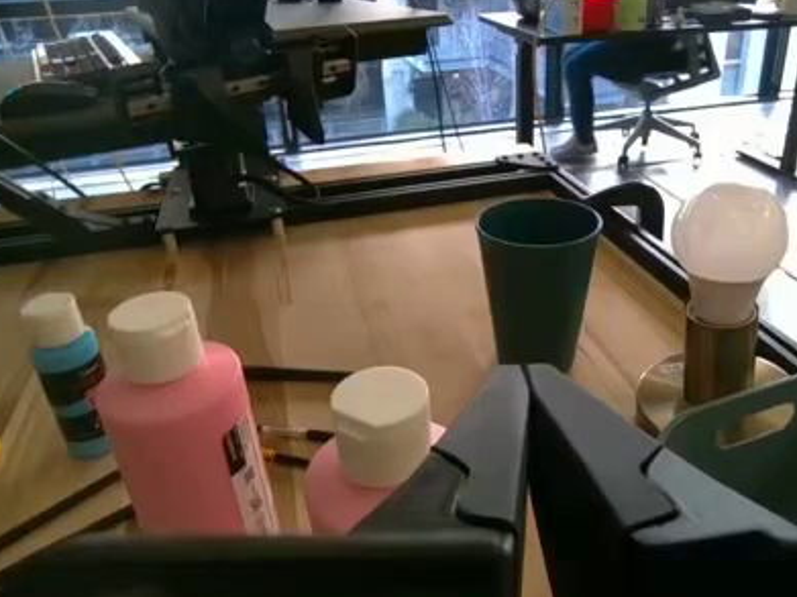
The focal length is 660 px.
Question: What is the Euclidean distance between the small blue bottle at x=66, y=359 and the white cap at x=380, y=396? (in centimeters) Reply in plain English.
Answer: I'd say 27.5 centimeters.

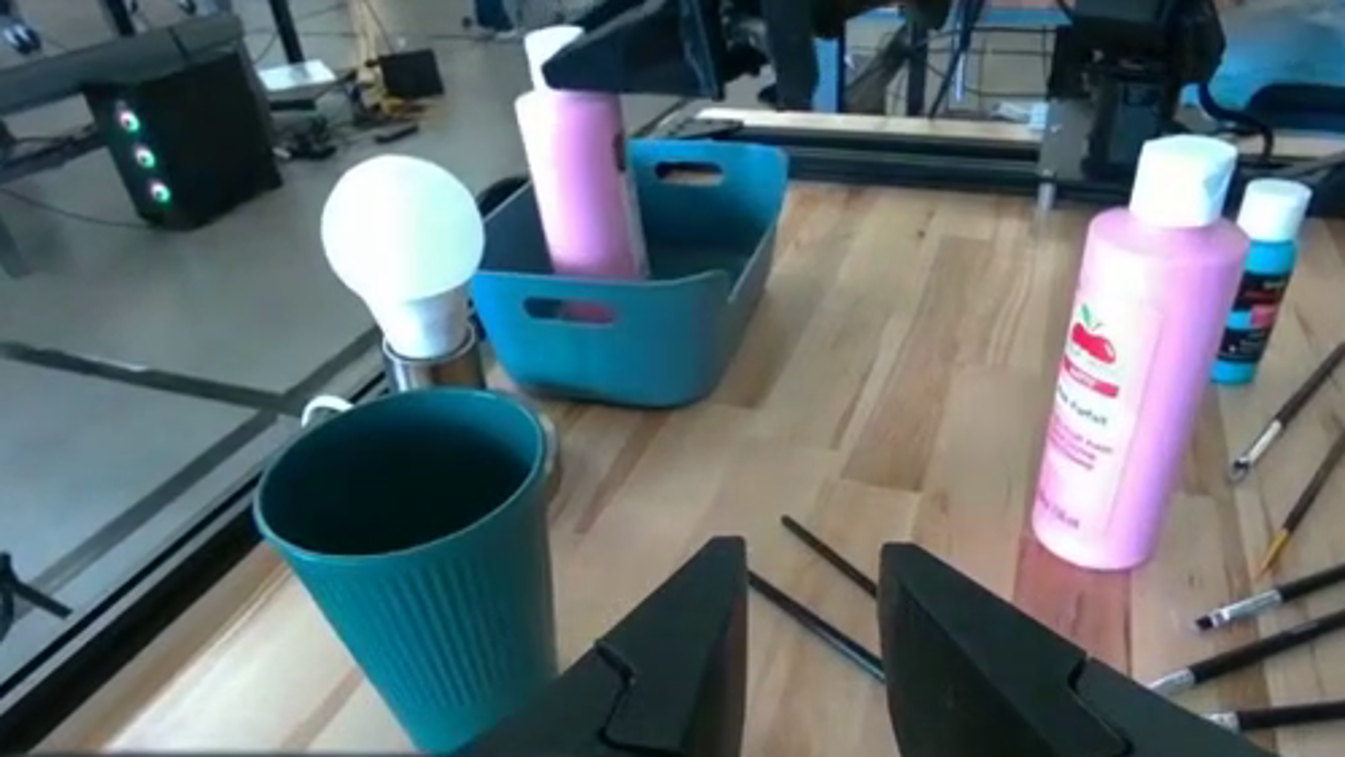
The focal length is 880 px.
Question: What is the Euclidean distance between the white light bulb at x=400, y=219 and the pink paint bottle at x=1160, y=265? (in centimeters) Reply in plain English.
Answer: I'd say 26.0 centimeters.

